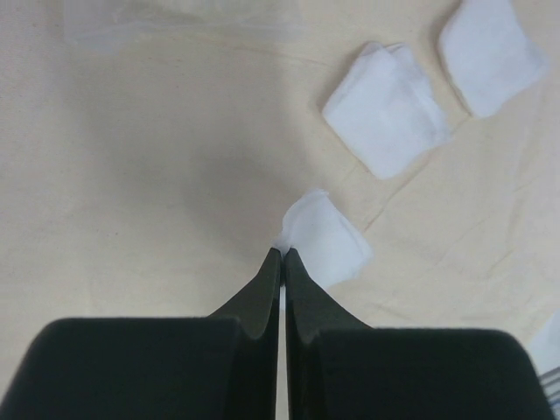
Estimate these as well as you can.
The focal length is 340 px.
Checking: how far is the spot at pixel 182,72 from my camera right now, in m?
Approx. 0.160 m

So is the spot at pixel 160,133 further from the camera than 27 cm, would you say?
No

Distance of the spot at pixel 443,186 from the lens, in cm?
Approx. 24.0 cm

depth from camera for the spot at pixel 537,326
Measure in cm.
Approx. 35.9 cm

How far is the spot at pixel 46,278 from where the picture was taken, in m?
Approx. 0.176 m

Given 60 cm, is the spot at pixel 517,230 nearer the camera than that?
Yes

